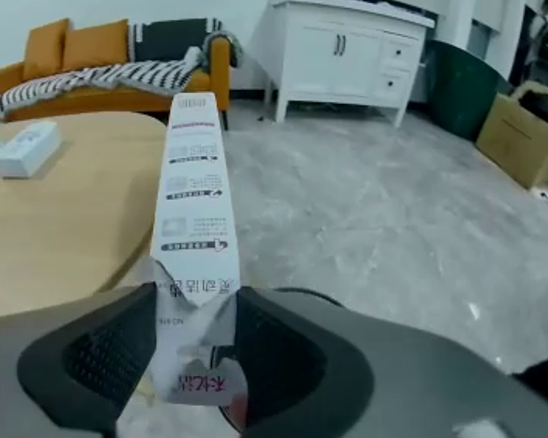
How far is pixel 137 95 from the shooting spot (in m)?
1.010

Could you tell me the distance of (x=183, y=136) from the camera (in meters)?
0.132

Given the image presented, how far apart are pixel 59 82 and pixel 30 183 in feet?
4.365

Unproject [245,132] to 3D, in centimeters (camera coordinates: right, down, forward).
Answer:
(-15.8, -52.6, 137.1)

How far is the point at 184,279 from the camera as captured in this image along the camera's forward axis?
100mm

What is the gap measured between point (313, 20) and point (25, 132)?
1.485 m

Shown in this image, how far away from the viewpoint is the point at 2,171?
19.2 cm

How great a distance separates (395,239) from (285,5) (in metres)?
1.328

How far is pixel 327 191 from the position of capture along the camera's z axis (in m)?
1.058

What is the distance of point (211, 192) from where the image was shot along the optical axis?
0.119m

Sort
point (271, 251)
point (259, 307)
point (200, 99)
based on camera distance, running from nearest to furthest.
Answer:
point (259, 307), point (200, 99), point (271, 251)

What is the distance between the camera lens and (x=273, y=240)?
0.817 metres

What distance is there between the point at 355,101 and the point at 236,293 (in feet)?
5.727

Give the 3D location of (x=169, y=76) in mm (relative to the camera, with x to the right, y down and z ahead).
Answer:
(-516, -750, 1002)

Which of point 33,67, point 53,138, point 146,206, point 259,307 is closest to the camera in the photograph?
point 259,307

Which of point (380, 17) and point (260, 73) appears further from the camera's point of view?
point (260, 73)

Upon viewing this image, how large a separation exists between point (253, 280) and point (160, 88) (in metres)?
1.055

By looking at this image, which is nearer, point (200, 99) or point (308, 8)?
point (200, 99)

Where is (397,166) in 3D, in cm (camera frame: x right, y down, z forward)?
(69.8, -26.9, 131.0)

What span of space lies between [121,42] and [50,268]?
70.83 inches

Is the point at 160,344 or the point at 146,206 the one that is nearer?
the point at 160,344

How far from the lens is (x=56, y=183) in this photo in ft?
0.719

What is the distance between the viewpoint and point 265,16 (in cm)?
137.1
